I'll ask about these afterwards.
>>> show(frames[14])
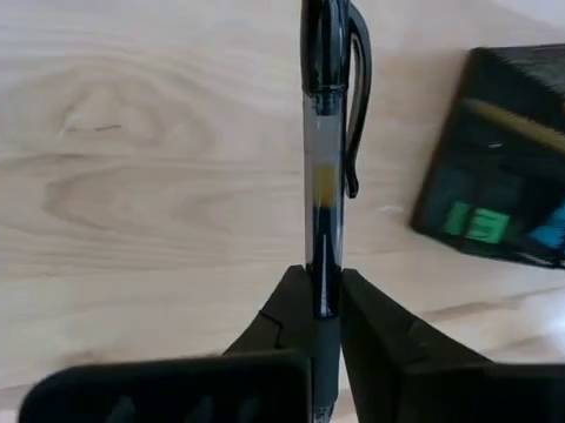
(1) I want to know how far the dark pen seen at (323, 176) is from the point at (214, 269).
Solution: The straight-line distance between the dark pen seen at (323, 176) and the point at (214, 269) is 10.0 cm.
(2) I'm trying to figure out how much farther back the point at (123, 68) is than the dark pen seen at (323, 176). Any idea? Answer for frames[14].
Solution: The depth of the point at (123, 68) exceeds that of the dark pen seen at (323, 176) by 4.6 cm.
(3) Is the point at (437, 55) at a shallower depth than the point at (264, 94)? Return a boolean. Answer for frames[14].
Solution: False
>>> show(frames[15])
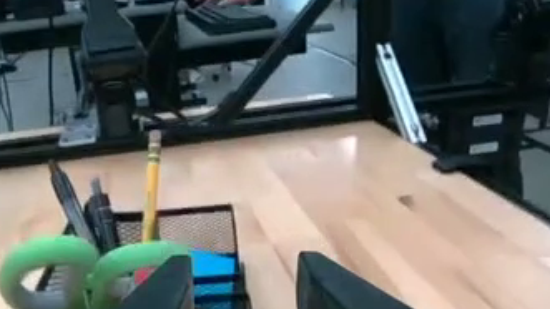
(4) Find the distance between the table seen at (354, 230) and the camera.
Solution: Seen from the camera, the table seen at (354, 230) lies at a depth of 49.4 cm.
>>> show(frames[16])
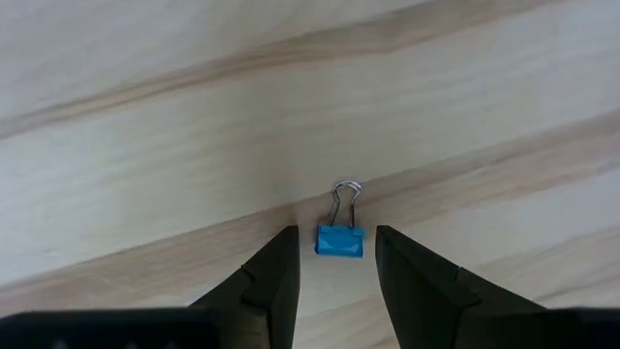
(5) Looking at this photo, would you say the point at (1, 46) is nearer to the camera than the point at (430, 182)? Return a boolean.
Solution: True
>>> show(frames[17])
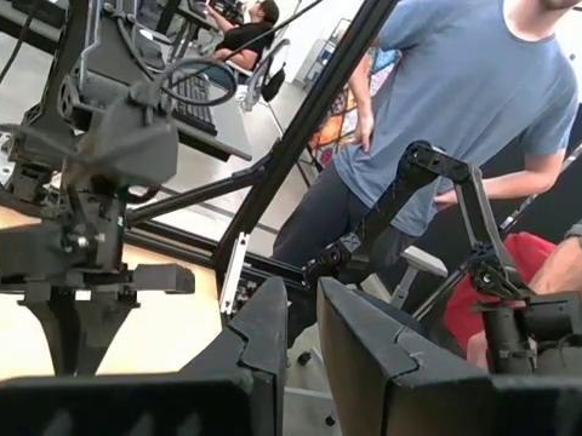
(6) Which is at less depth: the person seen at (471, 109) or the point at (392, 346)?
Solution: The nearer to the camera, of the person seen at (471, 109) and the point at (392, 346), is the point at (392, 346).
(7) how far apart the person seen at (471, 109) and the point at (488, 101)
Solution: The point at (488, 101) lies at a distance from the person seen at (471, 109) of about 4.0 cm.
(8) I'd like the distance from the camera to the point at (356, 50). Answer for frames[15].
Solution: The depth of the point at (356, 50) is 77.8 cm.
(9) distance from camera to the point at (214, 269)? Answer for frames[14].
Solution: Looking through the camera, the point at (214, 269) is about 17.4 cm away.
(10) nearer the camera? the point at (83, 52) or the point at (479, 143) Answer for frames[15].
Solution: Of the point at (83, 52) and the point at (479, 143), the lower depth value goes to the point at (83, 52).
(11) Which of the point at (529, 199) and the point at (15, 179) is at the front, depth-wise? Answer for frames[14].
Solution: For the point at (529, 199) versus the point at (15, 179), closer to the camera is the point at (15, 179).
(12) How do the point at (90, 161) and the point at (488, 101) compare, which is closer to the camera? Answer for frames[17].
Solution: Out of the point at (90, 161) and the point at (488, 101), closest to the camera is the point at (90, 161).
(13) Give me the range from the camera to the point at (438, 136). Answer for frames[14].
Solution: The camera sees the point at (438, 136) at a depth of 20.7 cm.
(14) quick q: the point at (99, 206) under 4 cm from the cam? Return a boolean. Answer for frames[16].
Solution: False
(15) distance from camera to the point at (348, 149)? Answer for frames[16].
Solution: From the lens, the point at (348, 149) is about 10.2 cm away.
